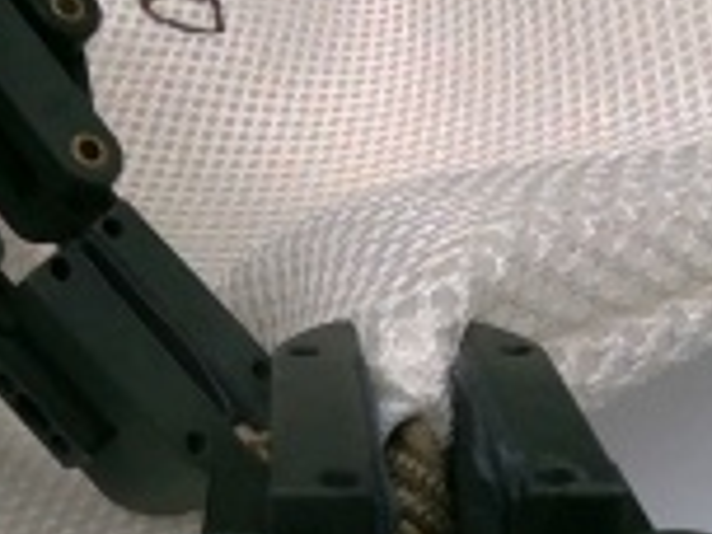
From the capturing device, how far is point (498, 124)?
24.1 cm

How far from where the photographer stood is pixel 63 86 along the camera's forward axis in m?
0.14

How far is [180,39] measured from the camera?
247 millimetres

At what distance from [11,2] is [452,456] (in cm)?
9.1

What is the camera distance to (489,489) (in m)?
0.08

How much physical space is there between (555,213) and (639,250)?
15 millimetres

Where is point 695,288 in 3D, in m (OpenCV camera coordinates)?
(0.050, 0.003, 0.152)

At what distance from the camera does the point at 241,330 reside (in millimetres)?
125

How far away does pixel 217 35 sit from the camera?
0.25m

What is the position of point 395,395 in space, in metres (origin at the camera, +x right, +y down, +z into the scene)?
(0.004, 0.013, 0.102)

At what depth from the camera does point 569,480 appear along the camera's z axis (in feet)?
0.25

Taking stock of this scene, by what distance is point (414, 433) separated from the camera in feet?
0.33

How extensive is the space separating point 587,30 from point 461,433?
0.18 metres

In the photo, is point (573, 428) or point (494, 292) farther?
point (494, 292)

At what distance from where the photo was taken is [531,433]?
8.3 cm

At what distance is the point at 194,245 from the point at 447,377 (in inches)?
4.71

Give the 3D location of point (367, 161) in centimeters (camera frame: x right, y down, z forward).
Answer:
(0.2, -2.4, 23.4)

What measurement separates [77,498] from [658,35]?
0.17 m
